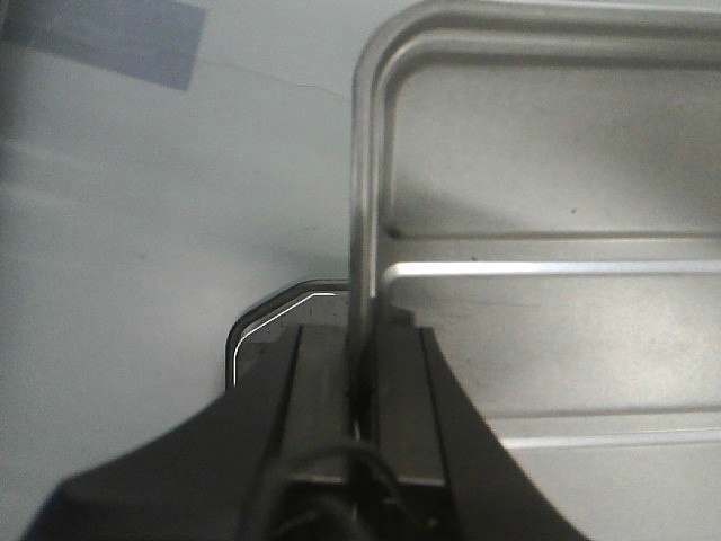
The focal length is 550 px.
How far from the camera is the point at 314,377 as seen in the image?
9.9 centimetres

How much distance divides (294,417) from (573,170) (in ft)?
0.32

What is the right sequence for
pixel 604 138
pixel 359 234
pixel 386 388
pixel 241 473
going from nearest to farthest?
1. pixel 241 473
2. pixel 386 388
3. pixel 359 234
4. pixel 604 138

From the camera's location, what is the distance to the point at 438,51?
12.2 cm

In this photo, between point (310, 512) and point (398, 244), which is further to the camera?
point (398, 244)

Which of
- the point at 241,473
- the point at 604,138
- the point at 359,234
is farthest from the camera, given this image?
the point at 604,138

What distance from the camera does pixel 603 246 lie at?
0.490ft

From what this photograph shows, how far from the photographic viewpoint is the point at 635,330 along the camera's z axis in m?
0.16

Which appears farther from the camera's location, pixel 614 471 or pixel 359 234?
pixel 614 471

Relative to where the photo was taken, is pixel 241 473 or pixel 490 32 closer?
pixel 241 473

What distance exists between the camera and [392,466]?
74mm

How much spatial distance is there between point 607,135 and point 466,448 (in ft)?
0.33

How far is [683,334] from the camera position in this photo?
158 mm

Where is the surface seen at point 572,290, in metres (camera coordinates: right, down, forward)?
(0.060, 0.011, 0.151)

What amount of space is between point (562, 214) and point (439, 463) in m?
0.09

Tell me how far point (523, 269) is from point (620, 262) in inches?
1.07

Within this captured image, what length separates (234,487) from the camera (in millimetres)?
61

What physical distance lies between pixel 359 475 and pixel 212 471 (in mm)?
26

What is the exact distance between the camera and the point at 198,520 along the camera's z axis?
55mm

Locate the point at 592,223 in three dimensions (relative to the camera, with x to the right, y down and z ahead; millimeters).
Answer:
(64, -7, 148)

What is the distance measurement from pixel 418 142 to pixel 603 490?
117mm

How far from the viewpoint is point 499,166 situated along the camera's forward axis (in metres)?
0.14

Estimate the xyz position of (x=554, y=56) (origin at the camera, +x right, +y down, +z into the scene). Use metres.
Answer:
(0.047, -0.045, 0.129)
